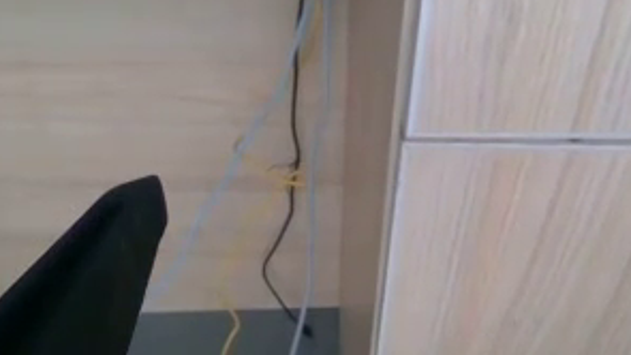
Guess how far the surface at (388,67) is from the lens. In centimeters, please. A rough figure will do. about 39 centimeters
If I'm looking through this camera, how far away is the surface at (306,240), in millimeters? about 1071 millimeters
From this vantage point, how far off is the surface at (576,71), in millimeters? about 345 millimeters
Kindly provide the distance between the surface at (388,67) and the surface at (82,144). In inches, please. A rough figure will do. about 27 inches
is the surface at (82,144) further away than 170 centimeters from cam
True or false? false
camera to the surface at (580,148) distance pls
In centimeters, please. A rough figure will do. about 38 centimeters
